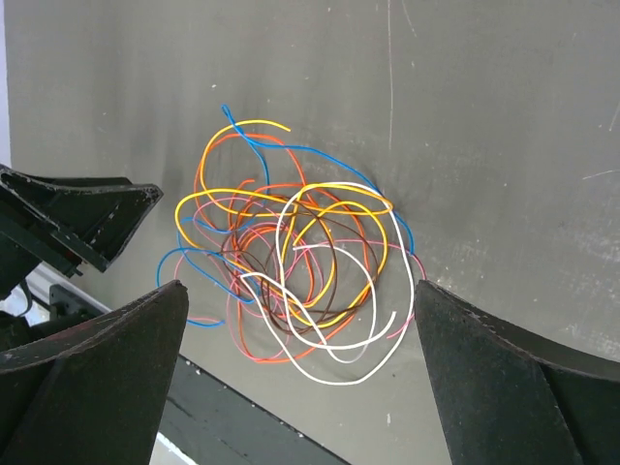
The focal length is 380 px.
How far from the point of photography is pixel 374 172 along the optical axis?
0.273 meters

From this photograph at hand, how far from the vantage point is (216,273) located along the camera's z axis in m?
0.372

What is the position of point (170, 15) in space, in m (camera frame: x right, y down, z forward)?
(-0.131, -0.207, 0.353)

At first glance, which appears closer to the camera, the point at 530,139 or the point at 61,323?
the point at 530,139

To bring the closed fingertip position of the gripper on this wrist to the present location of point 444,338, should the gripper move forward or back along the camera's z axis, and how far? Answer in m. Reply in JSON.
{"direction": "back", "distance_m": 0.032}

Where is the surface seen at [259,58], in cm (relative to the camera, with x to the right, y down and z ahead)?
(-4.2, -14.5, 30.9)

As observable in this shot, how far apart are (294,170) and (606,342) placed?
0.234m

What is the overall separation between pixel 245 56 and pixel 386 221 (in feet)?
0.596

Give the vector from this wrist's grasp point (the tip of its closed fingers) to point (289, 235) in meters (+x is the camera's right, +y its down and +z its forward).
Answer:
(-0.013, -0.020, 0.165)

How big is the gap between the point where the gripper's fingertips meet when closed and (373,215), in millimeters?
130

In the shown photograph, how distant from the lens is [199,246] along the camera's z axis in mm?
378

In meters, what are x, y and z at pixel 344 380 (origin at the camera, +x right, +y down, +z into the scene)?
(0.028, 0.119, 0.313)

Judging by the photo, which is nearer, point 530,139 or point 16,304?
point 530,139

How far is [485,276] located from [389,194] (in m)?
0.083

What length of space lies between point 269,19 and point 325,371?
0.954 ft

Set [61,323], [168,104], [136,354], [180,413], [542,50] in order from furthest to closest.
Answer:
[61,323] → [180,413] → [168,104] → [542,50] → [136,354]

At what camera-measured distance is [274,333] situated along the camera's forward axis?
336mm

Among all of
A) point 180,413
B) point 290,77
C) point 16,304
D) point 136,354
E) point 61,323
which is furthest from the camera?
point 16,304

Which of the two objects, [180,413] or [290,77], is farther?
[180,413]

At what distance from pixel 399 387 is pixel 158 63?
368 millimetres

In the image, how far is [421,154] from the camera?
253 mm

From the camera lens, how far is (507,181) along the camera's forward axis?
229 millimetres

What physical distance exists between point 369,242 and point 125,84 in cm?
31.7

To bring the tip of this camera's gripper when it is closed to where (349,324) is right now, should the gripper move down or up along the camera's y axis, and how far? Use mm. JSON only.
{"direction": "down", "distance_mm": 50}

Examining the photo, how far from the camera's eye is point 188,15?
342 millimetres

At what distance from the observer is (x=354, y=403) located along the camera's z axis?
1.021 ft

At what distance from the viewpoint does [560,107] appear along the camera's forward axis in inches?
8.26
